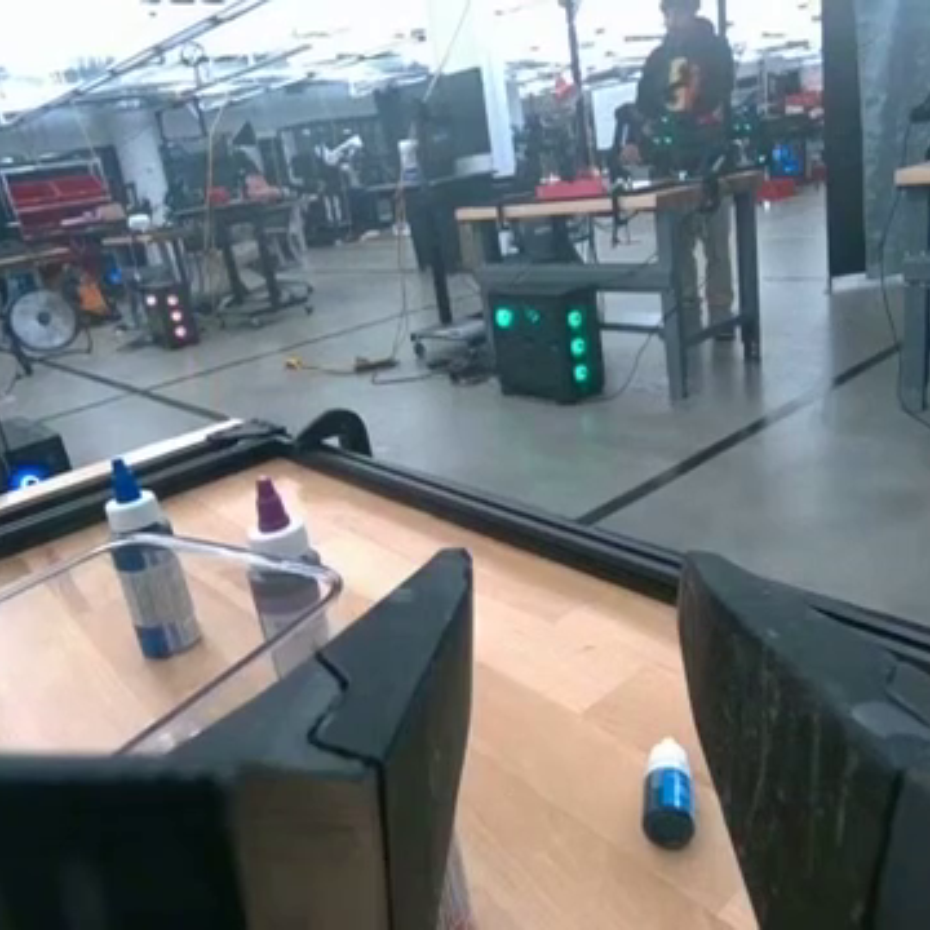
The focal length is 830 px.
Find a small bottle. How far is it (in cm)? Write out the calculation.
Position in the image: (667, 784)
Endpoints: (669, 740), (669, 848)
Span in pixels = 848 − 740 = 108 px
Real span ≈ 4.2 cm
Depth = focal length × real span / span in pixels = 830 × 4.2 / 108 = 32.3 cm
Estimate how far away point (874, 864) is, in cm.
6.1
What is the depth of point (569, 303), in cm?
345.4
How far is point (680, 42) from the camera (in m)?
3.316
